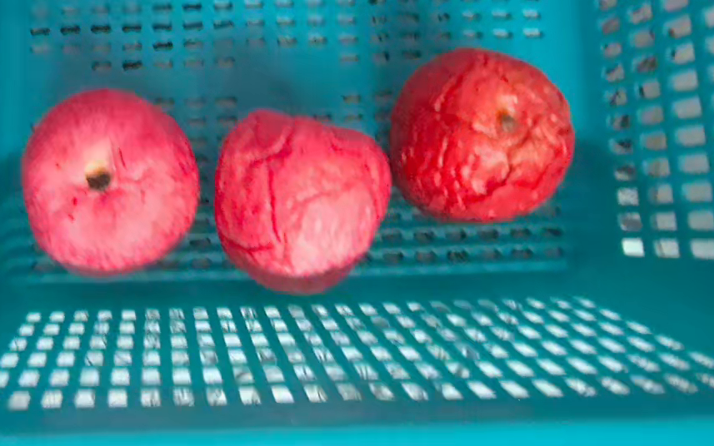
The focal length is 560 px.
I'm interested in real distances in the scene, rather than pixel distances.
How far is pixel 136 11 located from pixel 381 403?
0.645 feet

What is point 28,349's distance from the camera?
18.9 cm

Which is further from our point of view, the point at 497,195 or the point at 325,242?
the point at 497,195

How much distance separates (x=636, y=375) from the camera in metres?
0.23

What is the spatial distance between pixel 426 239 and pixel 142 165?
0.15 meters

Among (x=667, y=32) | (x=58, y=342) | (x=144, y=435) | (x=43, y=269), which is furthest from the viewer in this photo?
(x=667, y=32)

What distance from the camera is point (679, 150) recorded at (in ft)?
0.93

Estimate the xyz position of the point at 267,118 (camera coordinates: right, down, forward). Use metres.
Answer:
(-0.035, -0.038, 0.215)

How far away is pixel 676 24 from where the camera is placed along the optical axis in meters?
0.28

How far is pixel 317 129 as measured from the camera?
211 millimetres

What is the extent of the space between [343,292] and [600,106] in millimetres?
144

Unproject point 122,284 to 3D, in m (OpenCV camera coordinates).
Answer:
(-0.107, 0.028, 0.245)

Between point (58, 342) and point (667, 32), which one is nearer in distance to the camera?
point (58, 342)

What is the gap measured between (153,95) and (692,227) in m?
0.23

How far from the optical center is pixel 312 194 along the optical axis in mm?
206

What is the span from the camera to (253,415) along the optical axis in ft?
0.56

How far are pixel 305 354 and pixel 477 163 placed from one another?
0.09 meters

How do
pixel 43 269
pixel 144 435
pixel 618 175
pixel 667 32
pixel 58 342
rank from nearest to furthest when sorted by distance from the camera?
pixel 144 435 < pixel 58 342 < pixel 43 269 < pixel 667 32 < pixel 618 175

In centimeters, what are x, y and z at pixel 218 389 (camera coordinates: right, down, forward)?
(-4.5, 5.1, 18.2)

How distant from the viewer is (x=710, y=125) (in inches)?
10.75

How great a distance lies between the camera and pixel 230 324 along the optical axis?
9.16 inches

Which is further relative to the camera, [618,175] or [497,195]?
[618,175]

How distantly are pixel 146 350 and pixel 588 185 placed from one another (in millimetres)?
218
